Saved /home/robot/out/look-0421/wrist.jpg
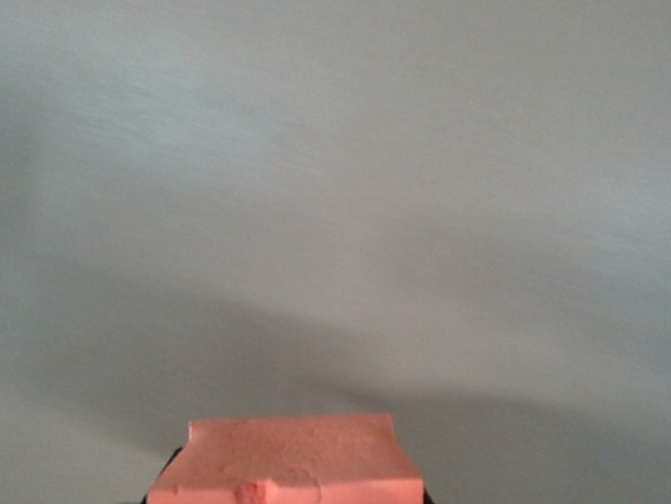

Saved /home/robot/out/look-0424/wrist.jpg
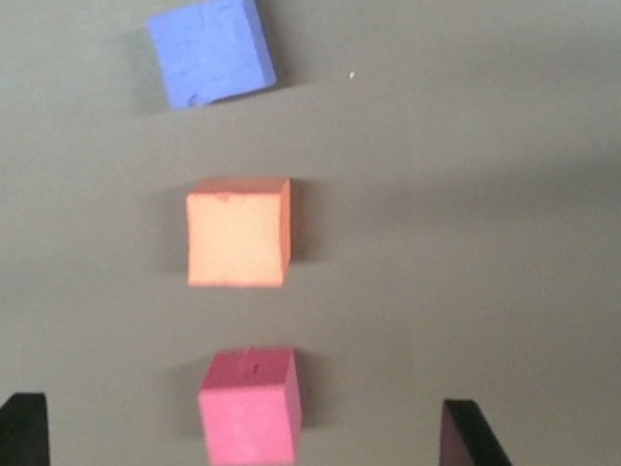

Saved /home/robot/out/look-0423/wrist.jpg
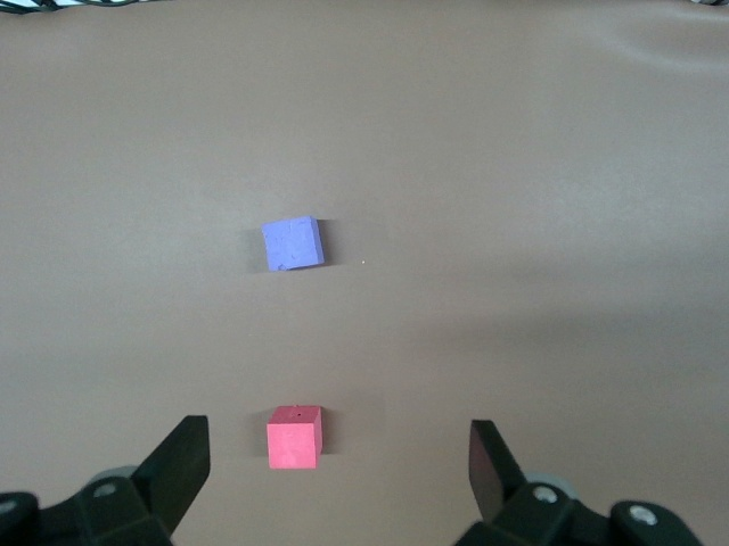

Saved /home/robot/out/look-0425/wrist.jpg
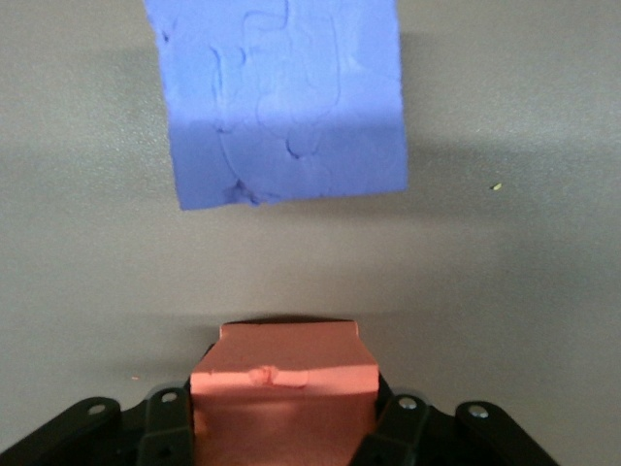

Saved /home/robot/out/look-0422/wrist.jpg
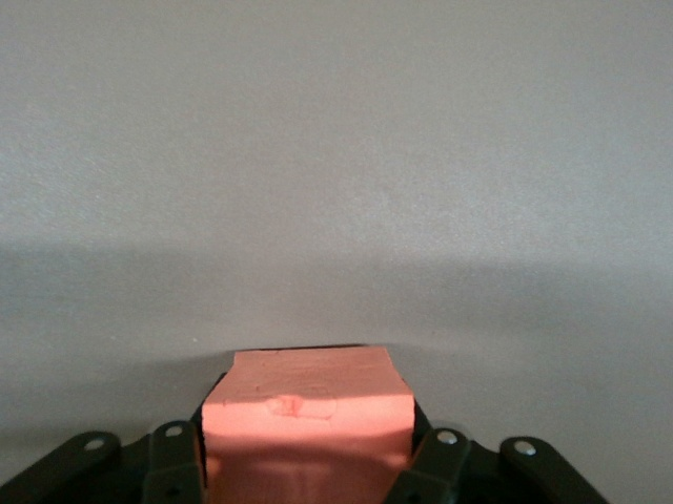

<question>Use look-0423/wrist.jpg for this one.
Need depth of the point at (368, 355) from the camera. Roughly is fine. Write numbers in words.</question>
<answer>Twenty-four inches.</answer>
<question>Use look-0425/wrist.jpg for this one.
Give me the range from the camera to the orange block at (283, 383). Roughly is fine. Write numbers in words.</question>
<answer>Five inches.</answer>
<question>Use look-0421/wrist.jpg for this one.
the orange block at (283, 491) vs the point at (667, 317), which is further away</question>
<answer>The point at (667, 317).</answer>
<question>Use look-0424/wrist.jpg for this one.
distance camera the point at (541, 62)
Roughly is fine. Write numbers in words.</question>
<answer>Seventeen inches.</answer>
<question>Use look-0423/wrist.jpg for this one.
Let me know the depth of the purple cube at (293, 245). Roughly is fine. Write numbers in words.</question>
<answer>Twenty-one inches.</answer>
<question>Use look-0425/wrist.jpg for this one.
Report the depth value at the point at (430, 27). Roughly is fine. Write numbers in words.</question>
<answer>Six inches.</answer>
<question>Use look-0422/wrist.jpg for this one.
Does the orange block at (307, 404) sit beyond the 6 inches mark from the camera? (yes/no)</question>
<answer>No.</answer>
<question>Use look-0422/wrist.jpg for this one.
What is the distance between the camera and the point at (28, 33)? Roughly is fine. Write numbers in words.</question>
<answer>Six inches.</answer>
